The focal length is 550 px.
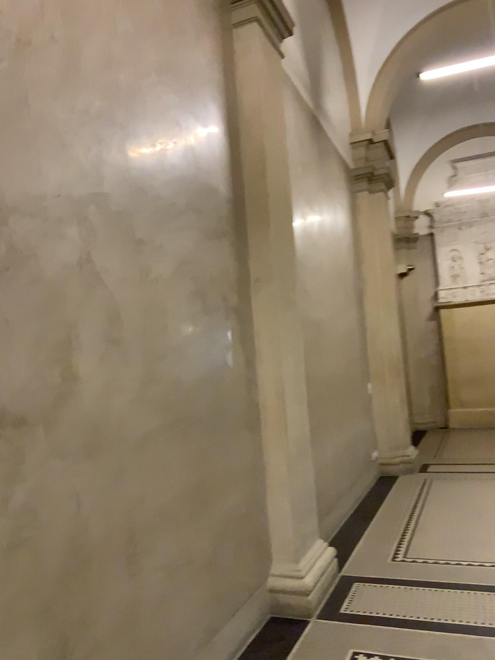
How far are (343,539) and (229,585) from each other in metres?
1.88

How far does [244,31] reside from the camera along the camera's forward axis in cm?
380

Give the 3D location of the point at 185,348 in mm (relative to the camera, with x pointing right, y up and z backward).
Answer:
(-321, -102, -2816)

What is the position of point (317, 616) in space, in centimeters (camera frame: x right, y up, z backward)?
(41, -173, -331)

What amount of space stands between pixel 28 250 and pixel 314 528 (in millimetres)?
2820

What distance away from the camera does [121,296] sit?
7.64 feet

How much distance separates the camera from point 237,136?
3.69 metres

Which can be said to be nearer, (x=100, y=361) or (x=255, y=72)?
(x=100, y=361)

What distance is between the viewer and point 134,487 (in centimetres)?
229

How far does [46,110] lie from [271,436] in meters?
2.40

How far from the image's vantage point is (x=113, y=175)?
236 cm

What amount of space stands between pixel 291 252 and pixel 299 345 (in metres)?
0.68

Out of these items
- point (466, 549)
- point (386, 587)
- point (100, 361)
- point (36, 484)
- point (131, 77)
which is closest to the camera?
point (36, 484)

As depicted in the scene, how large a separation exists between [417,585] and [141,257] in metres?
2.85

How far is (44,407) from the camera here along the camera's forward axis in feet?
6.07

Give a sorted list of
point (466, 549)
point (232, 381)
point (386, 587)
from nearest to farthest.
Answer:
point (232, 381)
point (386, 587)
point (466, 549)

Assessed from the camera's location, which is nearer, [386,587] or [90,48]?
[90,48]

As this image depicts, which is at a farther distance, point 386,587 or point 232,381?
point 386,587

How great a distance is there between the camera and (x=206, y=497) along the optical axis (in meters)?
2.87

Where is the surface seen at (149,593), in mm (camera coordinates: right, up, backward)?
(-416, -1114, -2316)

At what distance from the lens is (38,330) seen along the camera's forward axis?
186 cm

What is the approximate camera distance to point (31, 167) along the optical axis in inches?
74.8

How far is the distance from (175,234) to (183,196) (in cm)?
26
